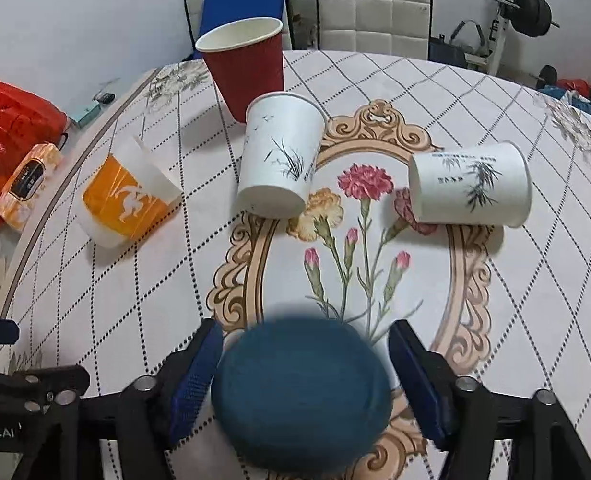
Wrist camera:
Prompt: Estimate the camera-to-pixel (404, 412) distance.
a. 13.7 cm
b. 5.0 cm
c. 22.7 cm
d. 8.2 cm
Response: a.

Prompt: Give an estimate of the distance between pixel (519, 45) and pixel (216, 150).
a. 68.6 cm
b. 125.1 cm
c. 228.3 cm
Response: c.

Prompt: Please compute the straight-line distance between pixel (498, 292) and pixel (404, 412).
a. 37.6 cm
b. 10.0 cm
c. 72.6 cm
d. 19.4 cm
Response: b.

